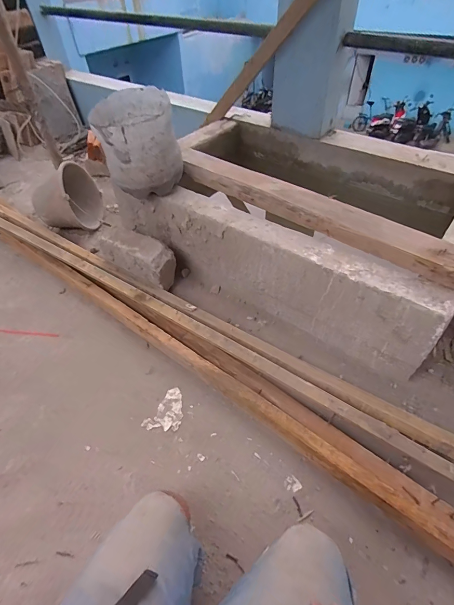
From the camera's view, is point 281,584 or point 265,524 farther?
point 265,524

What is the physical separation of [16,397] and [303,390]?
852 mm

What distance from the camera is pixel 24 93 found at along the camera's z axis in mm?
1274

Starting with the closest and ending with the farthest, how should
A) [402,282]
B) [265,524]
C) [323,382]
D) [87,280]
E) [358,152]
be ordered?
1. [265,524]
2. [402,282]
3. [323,382]
4. [87,280]
5. [358,152]

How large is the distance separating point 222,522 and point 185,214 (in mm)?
875

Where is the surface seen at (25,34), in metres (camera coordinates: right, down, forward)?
(-1.199, -1.598, 1.981)

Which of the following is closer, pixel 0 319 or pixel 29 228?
pixel 0 319

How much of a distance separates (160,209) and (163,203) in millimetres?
38

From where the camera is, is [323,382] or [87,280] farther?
[87,280]

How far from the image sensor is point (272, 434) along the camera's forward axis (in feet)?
2.906

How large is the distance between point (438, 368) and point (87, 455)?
3.360 ft

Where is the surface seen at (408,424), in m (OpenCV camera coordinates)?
(0.443, 0.298, 0.811)

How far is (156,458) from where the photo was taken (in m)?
0.849

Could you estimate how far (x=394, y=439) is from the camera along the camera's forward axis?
0.791 m

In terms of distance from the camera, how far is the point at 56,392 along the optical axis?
1.015m

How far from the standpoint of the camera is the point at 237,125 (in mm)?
1563

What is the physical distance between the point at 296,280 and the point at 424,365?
1.524 ft

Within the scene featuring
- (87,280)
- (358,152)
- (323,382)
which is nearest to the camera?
(323,382)

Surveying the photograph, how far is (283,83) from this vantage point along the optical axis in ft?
4.493

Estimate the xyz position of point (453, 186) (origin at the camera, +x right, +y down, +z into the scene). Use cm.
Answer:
(81.8, -41.9, 119.9)

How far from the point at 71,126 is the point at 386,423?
2.518m

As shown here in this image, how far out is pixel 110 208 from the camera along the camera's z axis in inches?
64.39

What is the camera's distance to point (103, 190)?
1799 millimetres
